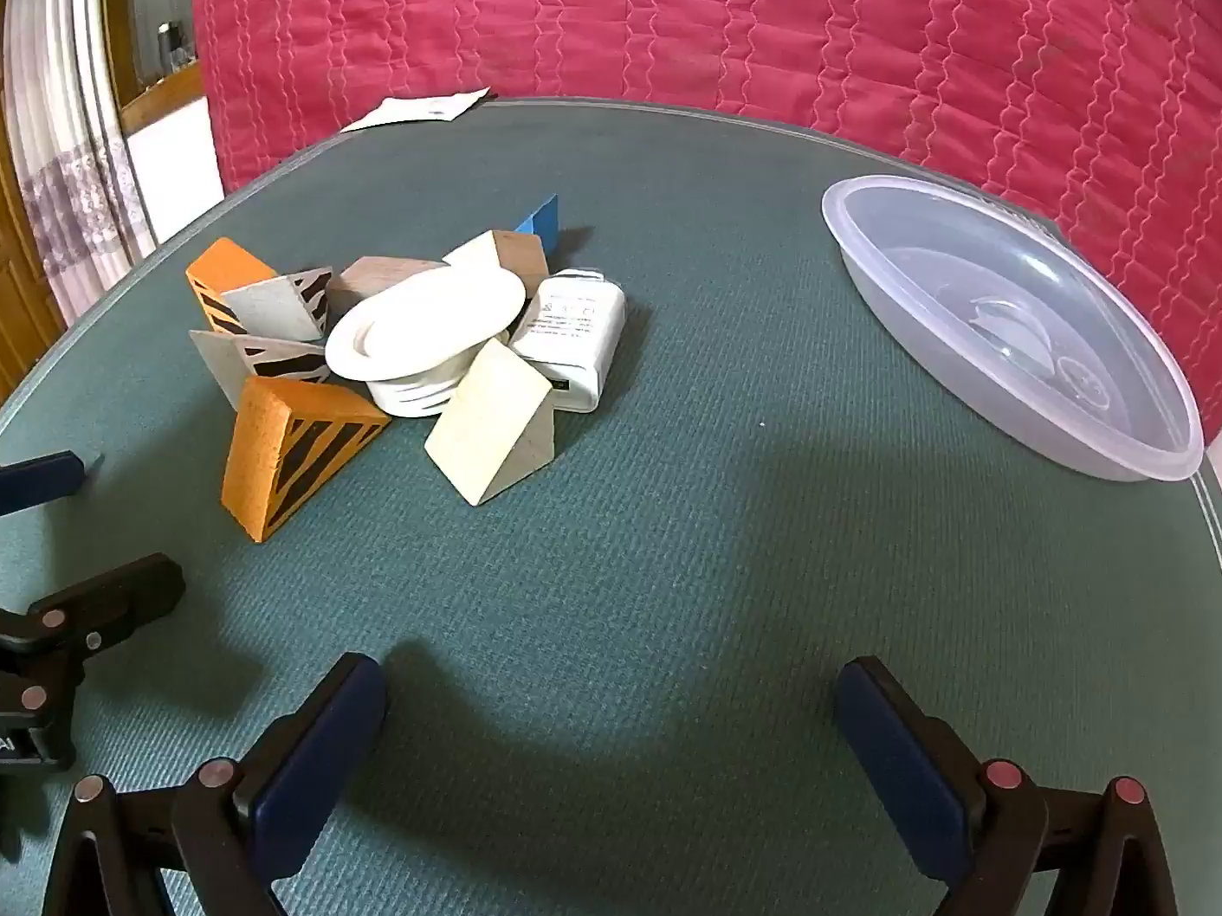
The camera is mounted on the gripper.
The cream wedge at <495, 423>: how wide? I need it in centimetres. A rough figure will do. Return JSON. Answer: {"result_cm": 4}
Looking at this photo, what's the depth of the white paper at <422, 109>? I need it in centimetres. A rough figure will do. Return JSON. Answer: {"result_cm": 43}
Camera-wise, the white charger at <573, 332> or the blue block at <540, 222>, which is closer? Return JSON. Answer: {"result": "white charger"}
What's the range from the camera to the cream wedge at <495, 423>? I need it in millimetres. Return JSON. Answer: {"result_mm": 139}
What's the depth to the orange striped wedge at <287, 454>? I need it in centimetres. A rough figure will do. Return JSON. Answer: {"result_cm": 13}
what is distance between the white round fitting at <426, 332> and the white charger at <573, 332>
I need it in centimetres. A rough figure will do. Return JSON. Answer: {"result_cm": 4}
